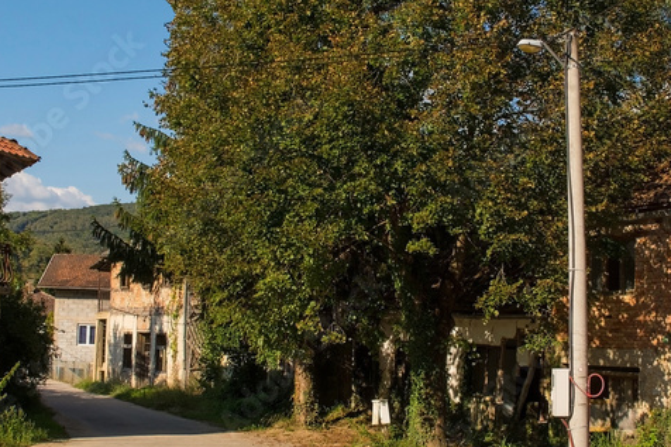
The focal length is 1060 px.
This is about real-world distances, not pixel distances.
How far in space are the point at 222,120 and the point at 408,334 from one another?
232 inches

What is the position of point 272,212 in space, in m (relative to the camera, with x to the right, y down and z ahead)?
(-1.14, -0.21, 19.50)

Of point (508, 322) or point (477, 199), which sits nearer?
point (477, 199)

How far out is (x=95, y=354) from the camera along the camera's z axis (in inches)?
2308

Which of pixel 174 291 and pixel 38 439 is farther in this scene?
pixel 174 291

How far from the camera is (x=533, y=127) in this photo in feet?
65.0

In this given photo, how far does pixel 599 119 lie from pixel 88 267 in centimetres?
4761

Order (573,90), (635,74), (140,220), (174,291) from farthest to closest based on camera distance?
(174,291), (140,220), (635,74), (573,90)

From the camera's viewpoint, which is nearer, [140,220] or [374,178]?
[374,178]

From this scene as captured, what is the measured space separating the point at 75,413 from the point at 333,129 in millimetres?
17966

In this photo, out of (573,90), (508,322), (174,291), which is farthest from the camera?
(174,291)

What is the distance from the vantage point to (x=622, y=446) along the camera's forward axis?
2179 centimetres

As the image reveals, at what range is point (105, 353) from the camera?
56.0 meters

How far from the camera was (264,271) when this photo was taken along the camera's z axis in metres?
20.9

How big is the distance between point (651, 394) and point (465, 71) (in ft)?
27.2

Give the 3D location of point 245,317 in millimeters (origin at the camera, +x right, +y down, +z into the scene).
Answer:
(-1836, 1935, 22060)

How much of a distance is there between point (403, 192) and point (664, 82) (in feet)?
21.8

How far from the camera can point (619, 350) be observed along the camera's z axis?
2288 cm

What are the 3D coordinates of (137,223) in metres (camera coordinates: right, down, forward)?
(-6.02, -0.02, 32.57)

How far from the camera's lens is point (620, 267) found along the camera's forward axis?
23.4m

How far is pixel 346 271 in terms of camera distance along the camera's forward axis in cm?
2197

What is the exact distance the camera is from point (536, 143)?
62.8ft

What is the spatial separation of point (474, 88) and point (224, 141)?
483cm
